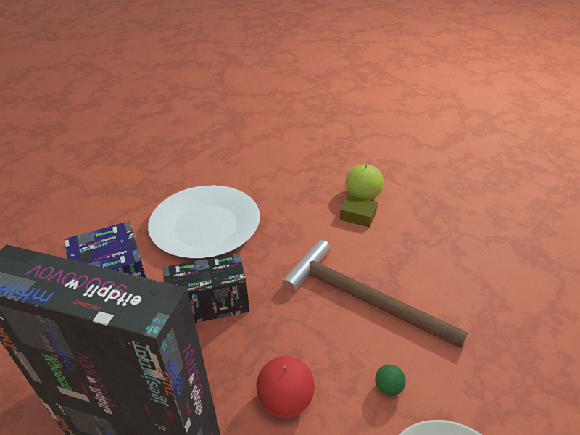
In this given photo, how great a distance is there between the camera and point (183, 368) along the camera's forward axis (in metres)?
0.429

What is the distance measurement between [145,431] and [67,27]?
1.657m

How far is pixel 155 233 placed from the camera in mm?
848

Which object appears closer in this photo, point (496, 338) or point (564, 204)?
point (496, 338)

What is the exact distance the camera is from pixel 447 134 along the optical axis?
1.127 m

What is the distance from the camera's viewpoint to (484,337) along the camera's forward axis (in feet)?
2.278

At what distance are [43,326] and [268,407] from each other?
28.5 centimetres

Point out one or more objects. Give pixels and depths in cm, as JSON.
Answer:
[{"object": "block", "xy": [358, 211], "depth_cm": 87.5}, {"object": "plate", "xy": [204, 221], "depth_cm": 89.0}, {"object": "box", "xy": [212, 286], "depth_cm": 68.1}, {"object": "ball", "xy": [390, 380], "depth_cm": 60.4}]

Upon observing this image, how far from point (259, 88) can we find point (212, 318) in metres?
0.790

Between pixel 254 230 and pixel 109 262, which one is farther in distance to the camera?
pixel 254 230

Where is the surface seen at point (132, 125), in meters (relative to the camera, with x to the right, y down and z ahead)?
(-0.391, -0.229, 1.175)

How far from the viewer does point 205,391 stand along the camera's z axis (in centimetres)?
49.7

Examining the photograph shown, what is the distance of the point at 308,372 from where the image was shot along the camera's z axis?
59.2 centimetres

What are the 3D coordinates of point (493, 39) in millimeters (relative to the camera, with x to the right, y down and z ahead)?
(681, -596, 1586)

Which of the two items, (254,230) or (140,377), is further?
(254,230)

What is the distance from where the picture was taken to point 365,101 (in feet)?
4.133

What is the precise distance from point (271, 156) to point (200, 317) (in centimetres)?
46.0

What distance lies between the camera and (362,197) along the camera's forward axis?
908 millimetres
